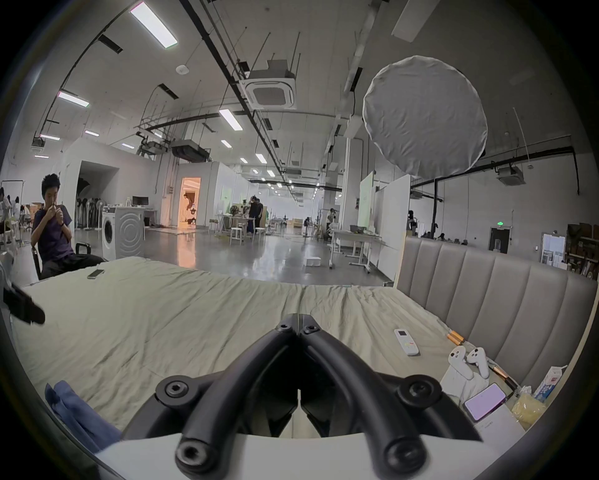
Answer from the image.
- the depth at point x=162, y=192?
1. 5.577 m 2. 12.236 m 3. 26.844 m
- 1.
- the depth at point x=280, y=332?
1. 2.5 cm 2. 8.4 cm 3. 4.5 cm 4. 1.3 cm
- 2.
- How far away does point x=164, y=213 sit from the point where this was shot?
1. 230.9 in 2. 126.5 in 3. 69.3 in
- 1.
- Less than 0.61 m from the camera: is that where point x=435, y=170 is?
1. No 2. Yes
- 1.
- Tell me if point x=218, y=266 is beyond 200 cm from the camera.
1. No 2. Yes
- 2.
